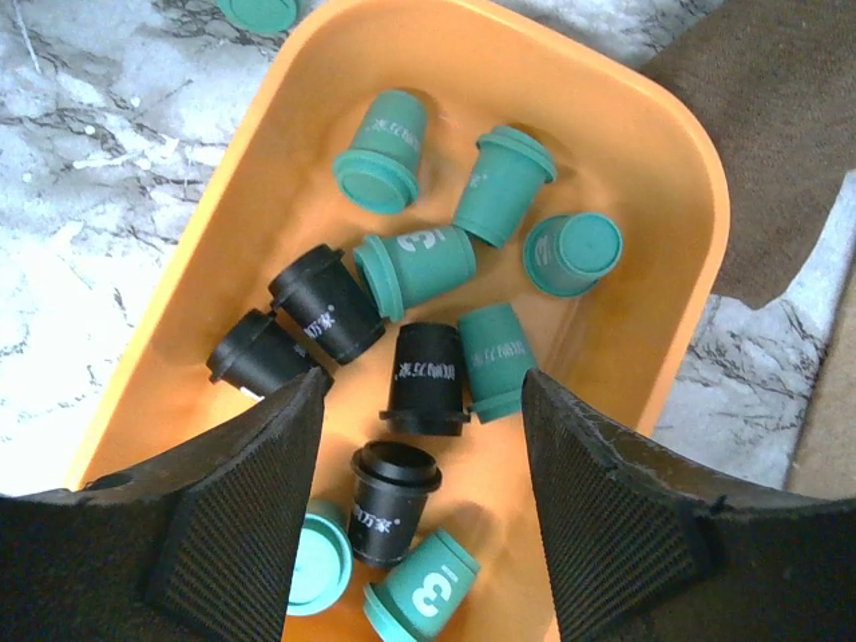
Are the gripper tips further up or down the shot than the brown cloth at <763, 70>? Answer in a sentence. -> In the shot, the gripper tips appear further down.
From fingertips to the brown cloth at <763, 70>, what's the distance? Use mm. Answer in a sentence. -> From the fingertips, the distance to the brown cloth at <763, 70> comes to 163 mm.
